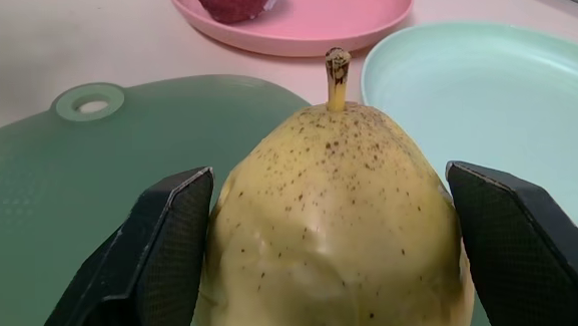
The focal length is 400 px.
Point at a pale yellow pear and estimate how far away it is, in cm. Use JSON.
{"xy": [339, 255], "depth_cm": 7.1}
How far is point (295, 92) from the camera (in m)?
0.245
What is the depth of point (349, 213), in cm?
7.4
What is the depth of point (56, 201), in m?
0.172
